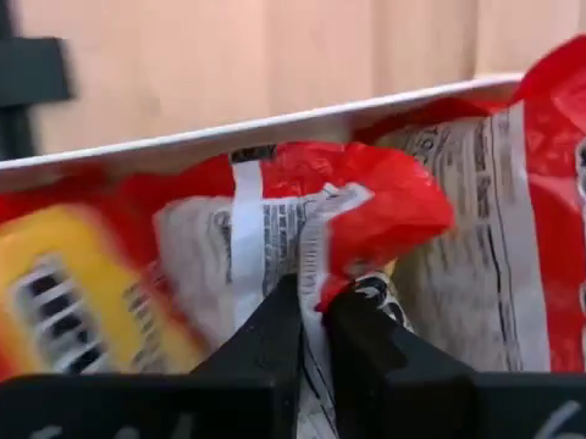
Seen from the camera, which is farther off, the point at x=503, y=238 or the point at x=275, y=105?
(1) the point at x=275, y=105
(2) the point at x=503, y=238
(1)
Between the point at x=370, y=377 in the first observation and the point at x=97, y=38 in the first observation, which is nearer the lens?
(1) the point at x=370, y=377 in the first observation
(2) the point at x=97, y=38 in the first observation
(1)
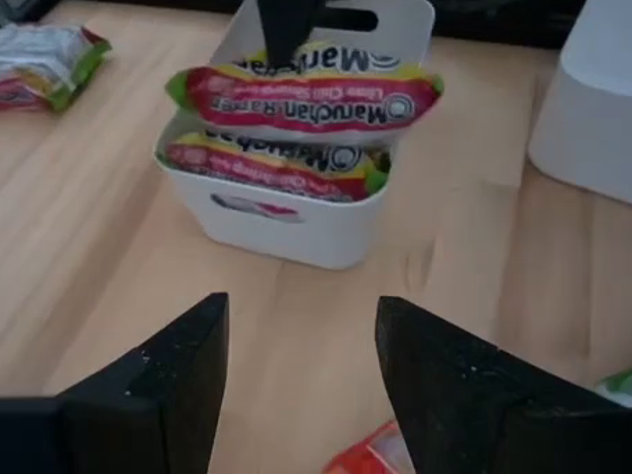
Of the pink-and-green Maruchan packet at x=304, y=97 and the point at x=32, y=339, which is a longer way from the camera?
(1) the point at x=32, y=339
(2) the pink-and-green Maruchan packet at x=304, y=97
(1)
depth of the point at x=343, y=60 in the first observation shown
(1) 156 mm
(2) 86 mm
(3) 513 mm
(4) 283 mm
(1)
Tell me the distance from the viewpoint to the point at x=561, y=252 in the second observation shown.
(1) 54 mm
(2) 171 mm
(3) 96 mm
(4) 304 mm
(4)
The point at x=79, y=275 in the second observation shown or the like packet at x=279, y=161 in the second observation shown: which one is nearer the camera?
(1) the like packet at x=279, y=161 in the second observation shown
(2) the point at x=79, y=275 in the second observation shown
(1)
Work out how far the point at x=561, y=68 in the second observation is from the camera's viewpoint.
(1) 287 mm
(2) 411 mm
(1)
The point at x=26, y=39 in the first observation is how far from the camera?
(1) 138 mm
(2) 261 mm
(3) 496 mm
(1)
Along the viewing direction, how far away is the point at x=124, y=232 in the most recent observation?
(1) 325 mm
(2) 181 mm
(1)
